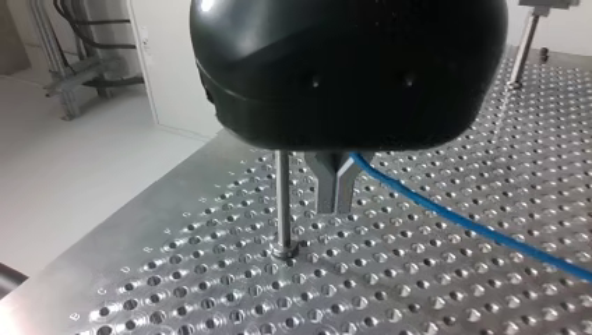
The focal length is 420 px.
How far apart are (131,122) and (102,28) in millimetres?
433

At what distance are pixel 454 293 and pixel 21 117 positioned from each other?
2.16 m

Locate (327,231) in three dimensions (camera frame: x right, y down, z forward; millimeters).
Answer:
(20, 39, 303)

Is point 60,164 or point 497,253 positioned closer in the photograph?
point 497,253

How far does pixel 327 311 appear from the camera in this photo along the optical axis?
9.71 inches

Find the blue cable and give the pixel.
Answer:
[453,215]

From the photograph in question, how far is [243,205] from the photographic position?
12.98 inches

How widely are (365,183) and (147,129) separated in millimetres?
1654

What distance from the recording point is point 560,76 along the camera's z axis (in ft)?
1.77

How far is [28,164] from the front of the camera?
1.63 metres

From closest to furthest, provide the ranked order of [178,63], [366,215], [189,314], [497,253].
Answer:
[189,314] → [497,253] → [366,215] → [178,63]

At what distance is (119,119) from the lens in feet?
6.22

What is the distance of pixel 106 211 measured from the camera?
4.591 feet

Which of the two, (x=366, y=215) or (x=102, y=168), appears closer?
(x=366, y=215)

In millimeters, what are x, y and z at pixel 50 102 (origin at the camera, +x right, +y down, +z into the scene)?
(-1187, -355, 2036)

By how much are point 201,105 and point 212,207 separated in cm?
137.6

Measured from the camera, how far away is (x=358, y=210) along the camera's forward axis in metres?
0.32

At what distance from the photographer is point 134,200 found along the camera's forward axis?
1.088ft

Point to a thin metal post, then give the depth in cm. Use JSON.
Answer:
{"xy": [282, 210], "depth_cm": 26.4}
